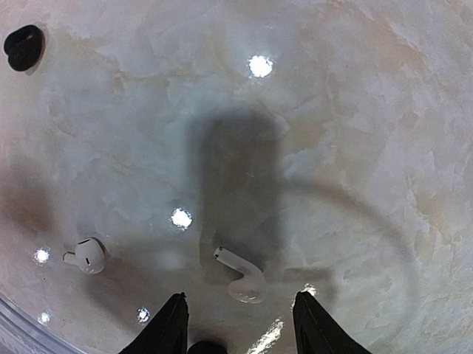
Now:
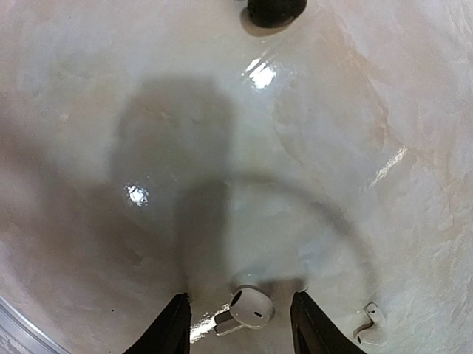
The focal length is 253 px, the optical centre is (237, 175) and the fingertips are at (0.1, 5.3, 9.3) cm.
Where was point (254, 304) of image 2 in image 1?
[90, 253]
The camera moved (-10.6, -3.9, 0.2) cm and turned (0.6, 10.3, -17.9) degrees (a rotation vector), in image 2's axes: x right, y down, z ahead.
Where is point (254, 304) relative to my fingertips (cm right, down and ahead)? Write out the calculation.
Same point in image 1: (90, 253)
Lens distortion: too large to triangulate
Depth ≈ 9.1 cm
Right of the camera ≈ 0.7 cm
Down from the camera ≈ 5.1 cm
From the fingertips = (right, down, depth) − fingertips = (0.7, 5.1, 9.1) − (0.1, 5.3, 9.3) = (0.6, -0.2, -0.2) cm
Would the fingertips close on that exact spot? yes
